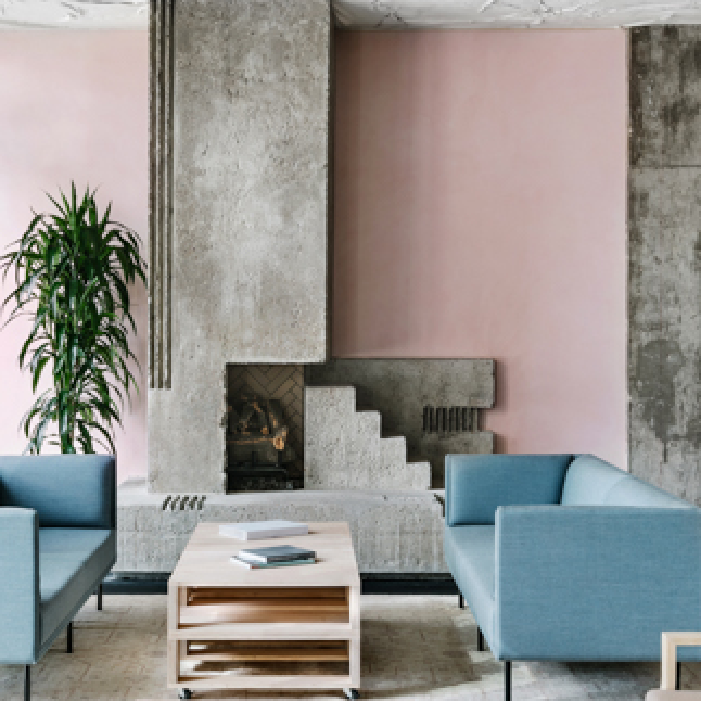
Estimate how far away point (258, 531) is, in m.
4.309
